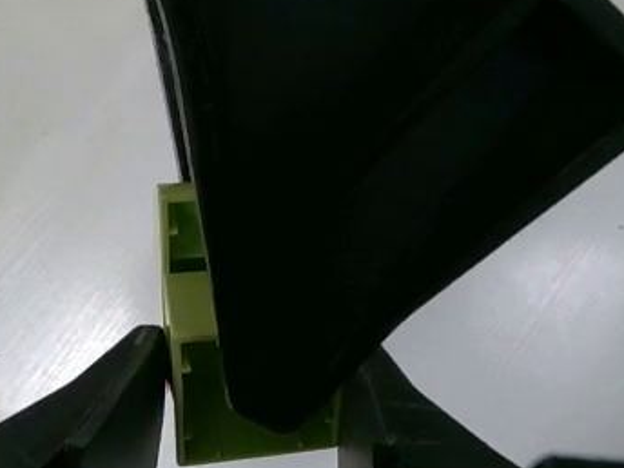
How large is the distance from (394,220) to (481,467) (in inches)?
1.53

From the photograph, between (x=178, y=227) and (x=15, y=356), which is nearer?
(x=178, y=227)

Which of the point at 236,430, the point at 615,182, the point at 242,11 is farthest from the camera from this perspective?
the point at 615,182

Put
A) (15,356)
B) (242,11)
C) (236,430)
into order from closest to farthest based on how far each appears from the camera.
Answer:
(242,11), (236,430), (15,356)

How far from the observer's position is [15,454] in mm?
79

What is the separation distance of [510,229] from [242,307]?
0.133 ft

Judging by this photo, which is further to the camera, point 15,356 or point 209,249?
point 15,356

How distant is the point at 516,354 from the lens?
36.7cm

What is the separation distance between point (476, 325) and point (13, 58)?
0.26 meters

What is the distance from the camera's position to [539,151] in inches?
3.91

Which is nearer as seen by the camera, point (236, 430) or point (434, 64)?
point (434, 64)

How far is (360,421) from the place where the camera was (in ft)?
0.31

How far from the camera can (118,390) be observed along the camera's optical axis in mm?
105

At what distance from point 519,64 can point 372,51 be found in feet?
0.06

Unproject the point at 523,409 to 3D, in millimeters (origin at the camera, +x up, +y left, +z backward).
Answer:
(-89, -107, -365)

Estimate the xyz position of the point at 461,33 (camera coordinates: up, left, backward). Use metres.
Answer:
(0.026, -0.019, -0.094)

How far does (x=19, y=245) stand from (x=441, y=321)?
20.9 centimetres

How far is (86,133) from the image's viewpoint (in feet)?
1.10

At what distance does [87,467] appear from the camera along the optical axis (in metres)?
0.09

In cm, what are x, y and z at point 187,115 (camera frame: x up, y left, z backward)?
(1.5, 1.6, -9.2)

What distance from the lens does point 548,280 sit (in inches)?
14.67

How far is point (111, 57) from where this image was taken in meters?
0.34

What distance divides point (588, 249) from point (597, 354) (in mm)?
55
